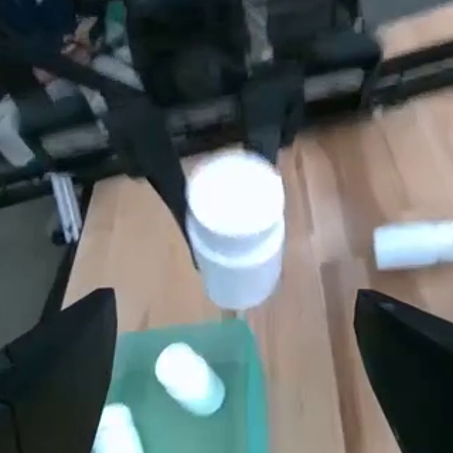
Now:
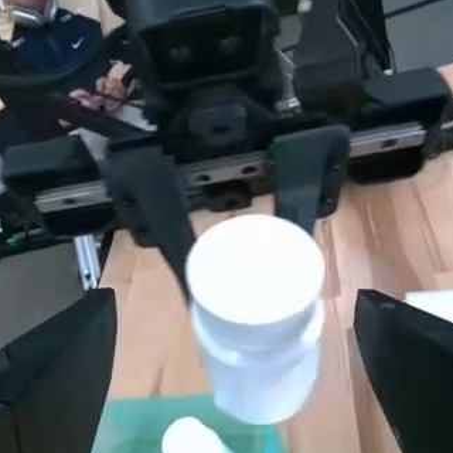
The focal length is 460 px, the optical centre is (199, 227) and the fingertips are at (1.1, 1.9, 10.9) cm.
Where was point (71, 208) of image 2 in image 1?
[77, 156]
